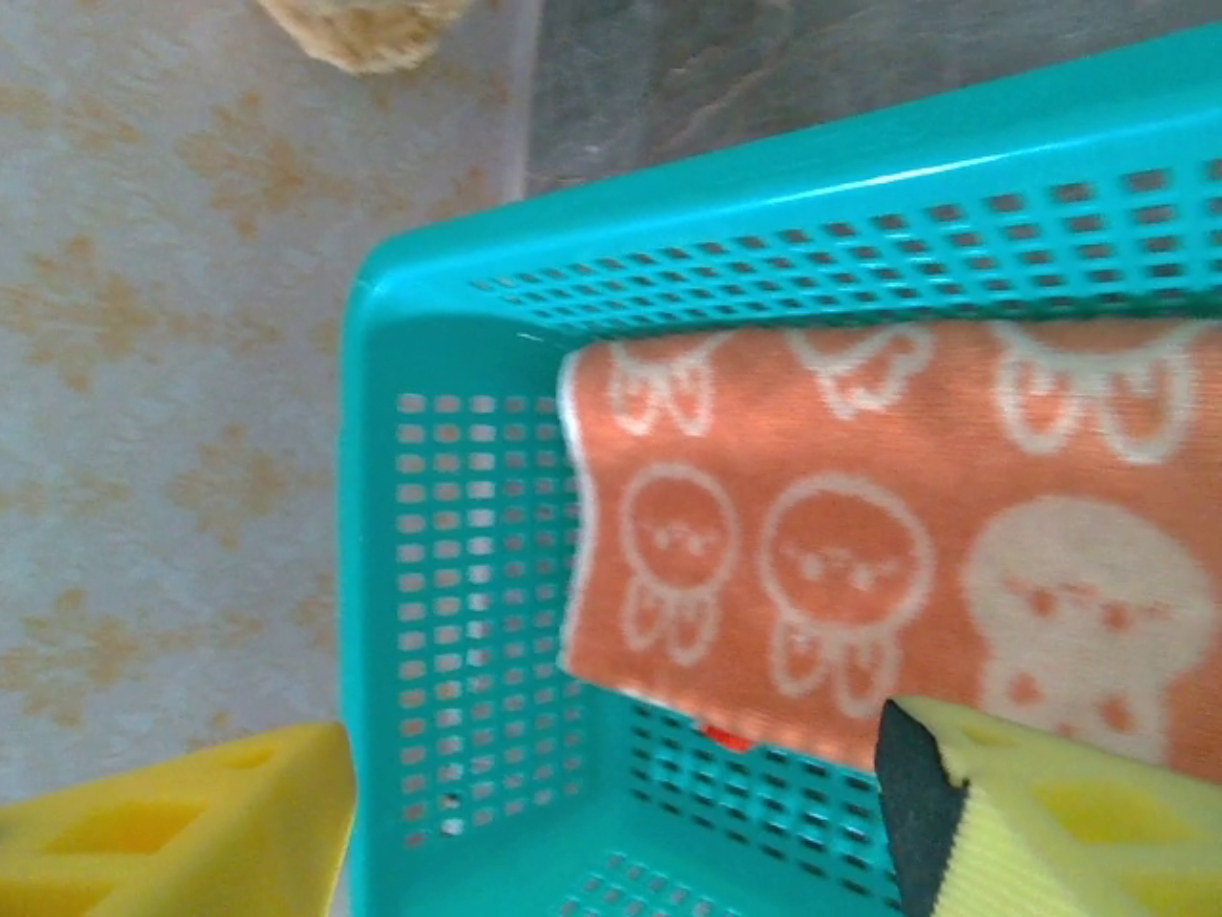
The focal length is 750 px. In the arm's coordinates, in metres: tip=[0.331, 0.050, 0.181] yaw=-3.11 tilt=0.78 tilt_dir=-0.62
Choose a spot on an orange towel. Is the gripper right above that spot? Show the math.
Orange towel: pixel (837, 520)
Going straight down, the gripper lands at: (929, 584)
Gap right in the picture ~ -0.025 m
Gap up in the picture ~ 0.016 m
Picture right, in the arm's axes = (cos(yaw), sin(yaw)) = (cos(-3.11), sin(-3.11)) = (-1.000, -0.032)
Picture up, in the arm's axes = (-sin(yaw), cos(yaw)) = (0.032, -1.000)
Move = gap right * picture right + gap up * picture up = -0.025 * (-1.000, -0.032) + 0.016 * (0.032, -1.000) = (0.026, -0.015) m
Target = tip + move = (0.331, 0.050) + (0.026, -0.015) = (0.357, 0.035) m
Distance to move = sqrt(0.026**2 + (-0.015)**2) = 0.030 m
Lined up (within 0.02 m)? 0.030 >= 0.02, so no
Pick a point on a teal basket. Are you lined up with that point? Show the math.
Teal basket: pixel (1054, 191)
Going straight down, the gripper lands at: (929, 584)
Gap right in the picture ~ 0.037 m
Gap up in the picture ~ 0.080 m
Picture right, in the arm's axes = (cos(yaw), sin(yaw)) = (cos(-3.11), sin(-3.11)) = (-1.000, -0.032)
Picture up, in the arm's axes = (-sin(yaw), cos(yaw)) = (0.032, -1.000)
Move = gap right * picture right + gap up * picture up = 0.037 * (-1.000, -0.032) + 0.080 * (0.032, -1.000) = (-0.034, -0.081) m
Target = tip + move = (0.331, 0.050) + (-0.034, -0.081) = (0.297, -0.031) m
Distance to move = sqrt((-0.034)**2 + (-0.081)**2) = 0.088 m
Lined up (within 0.02 m)? 0.088 >= 0.02, so no
